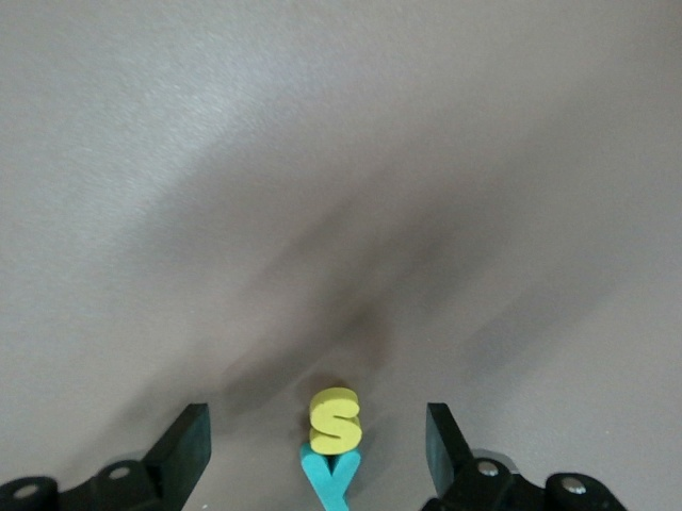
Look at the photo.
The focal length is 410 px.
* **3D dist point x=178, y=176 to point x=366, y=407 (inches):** 4.4
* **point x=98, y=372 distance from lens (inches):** 5.8
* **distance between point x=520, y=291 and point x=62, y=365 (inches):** 6.8
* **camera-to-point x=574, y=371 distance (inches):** 6.8
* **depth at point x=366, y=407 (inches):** 6.5
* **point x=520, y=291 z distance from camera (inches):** 6.4
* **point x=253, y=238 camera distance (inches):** 5.7
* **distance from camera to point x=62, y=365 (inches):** 5.7
